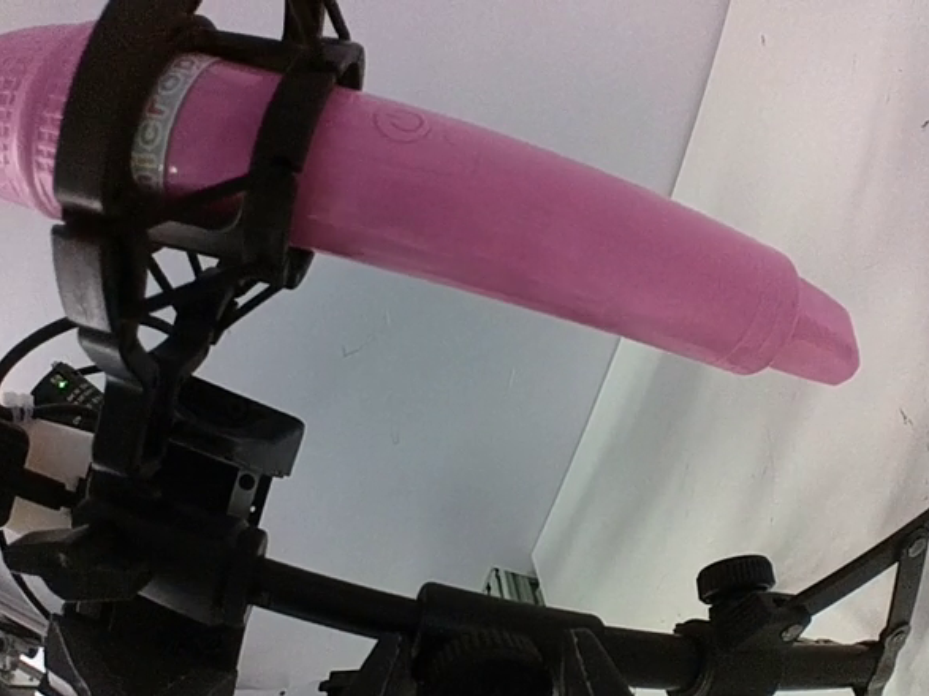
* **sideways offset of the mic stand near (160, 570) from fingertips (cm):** left 8
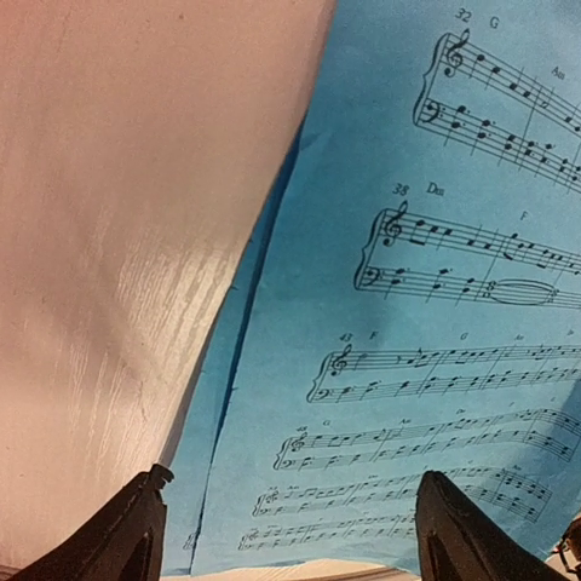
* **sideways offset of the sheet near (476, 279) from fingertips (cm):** right 5
